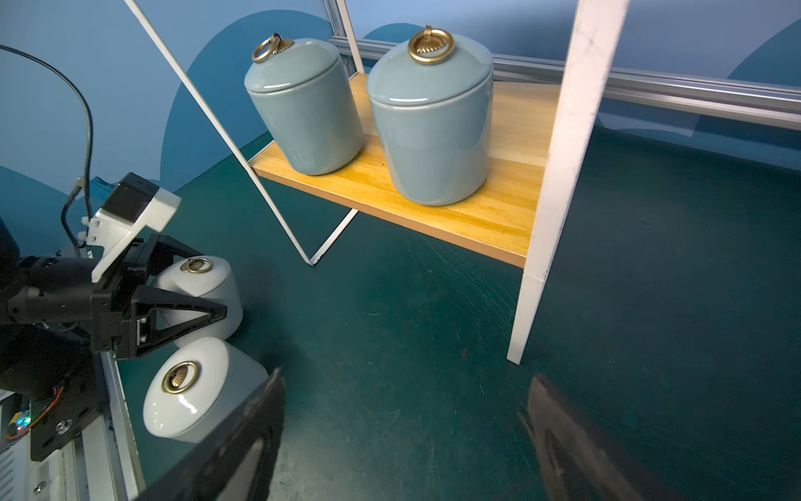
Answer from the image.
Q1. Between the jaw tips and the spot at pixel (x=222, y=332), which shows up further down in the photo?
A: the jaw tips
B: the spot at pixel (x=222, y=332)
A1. A: the jaw tips

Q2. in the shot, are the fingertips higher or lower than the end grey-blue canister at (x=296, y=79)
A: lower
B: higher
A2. A: lower

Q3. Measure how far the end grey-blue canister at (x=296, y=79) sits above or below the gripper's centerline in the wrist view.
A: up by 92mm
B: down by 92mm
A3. A: up by 92mm

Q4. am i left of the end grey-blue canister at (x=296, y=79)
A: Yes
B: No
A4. B: No

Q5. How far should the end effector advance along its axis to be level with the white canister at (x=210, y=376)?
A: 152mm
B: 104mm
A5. B: 104mm

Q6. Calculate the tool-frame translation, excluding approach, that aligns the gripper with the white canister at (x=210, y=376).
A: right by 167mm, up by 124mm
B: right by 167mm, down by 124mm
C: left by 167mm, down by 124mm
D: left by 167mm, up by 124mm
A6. C: left by 167mm, down by 124mm

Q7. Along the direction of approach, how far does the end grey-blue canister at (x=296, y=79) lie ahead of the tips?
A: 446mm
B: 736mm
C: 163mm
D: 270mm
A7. C: 163mm

